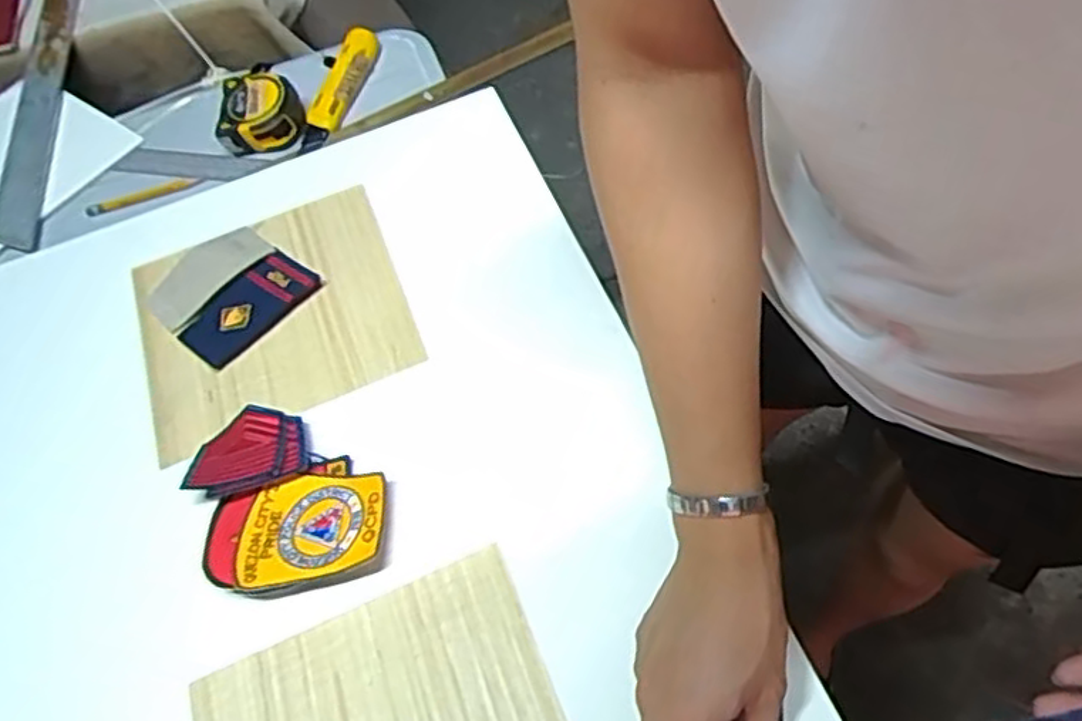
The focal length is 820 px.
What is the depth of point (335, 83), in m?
0.758
